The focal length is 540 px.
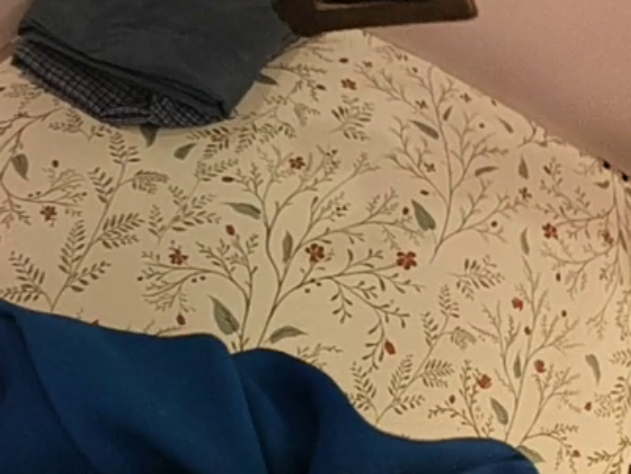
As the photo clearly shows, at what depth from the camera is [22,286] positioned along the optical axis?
0.351 metres

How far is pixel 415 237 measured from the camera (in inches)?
17.53

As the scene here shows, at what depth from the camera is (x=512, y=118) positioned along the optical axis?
0.564m

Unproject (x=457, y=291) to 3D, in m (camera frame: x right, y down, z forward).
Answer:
(0.116, 0.044, 0.425)

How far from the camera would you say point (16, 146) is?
41.6cm

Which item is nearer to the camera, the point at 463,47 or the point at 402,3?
the point at 402,3

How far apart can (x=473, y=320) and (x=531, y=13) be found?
1.166ft

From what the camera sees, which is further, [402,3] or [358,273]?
[358,273]

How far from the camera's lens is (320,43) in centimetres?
56.6

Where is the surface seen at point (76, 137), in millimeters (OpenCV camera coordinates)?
(-210, -89, 434)

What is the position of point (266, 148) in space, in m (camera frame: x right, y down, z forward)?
(-0.043, -0.078, 0.467)

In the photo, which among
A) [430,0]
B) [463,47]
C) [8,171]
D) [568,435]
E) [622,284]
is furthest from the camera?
[463,47]

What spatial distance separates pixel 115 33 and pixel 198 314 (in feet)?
0.851

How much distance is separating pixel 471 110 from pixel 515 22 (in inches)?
4.75

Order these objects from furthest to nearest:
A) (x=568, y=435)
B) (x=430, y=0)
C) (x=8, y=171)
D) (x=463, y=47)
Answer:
(x=463, y=47), (x=8, y=171), (x=568, y=435), (x=430, y=0)

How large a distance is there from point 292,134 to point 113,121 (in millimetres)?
162

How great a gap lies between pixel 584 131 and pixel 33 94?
62.2cm

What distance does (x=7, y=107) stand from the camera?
437mm

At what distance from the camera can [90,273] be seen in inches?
14.54

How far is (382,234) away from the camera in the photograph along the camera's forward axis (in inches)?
17.35

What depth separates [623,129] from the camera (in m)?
0.578

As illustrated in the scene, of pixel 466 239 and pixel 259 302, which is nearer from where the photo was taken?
pixel 259 302

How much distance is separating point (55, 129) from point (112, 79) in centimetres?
6.8
